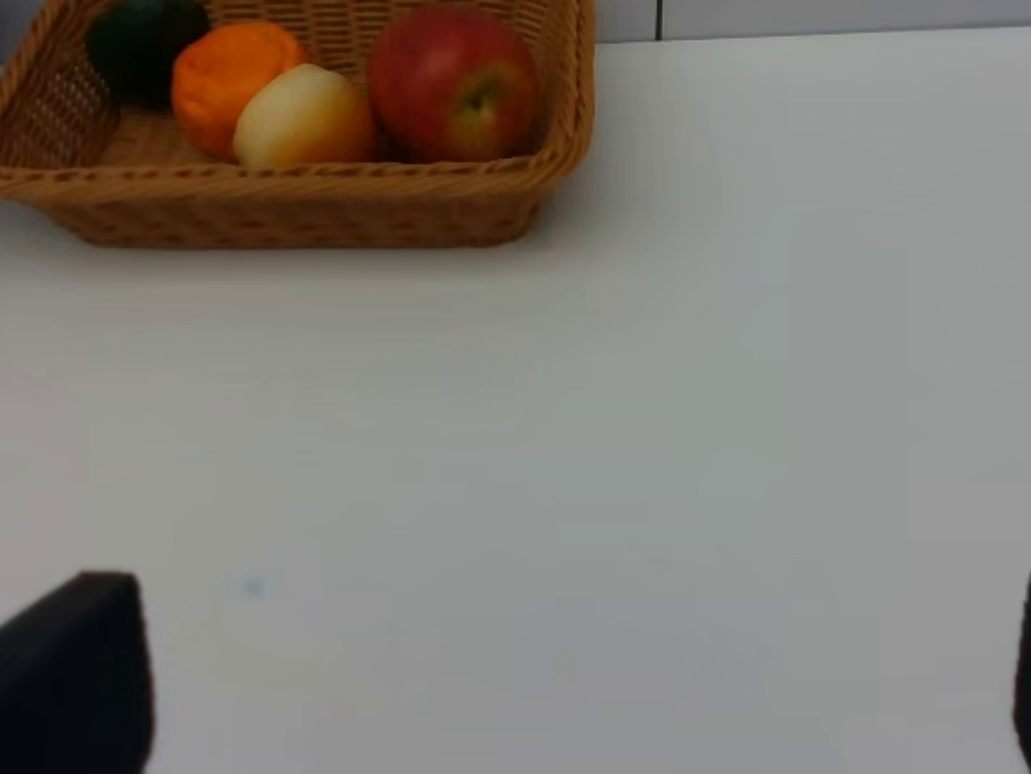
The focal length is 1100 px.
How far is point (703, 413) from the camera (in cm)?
48.3
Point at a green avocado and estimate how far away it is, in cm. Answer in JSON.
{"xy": [137, 39], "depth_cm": 59.5}
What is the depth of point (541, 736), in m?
0.386
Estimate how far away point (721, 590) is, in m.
0.423
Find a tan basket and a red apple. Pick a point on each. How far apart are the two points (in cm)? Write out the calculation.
Tan basket: at (115, 172), depth ≈ 50.2 cm
Red apple: at (453, 79), depth ≈ 52.5 cm
Gap in the image plane ≈ 15.8 cm
Depth gap = 52.5 - 50.2 = 2.3 cm
Distance = √(gap in the image plane² + depth gap²) = √(15.8² + 2.3²) = 16.0 cm
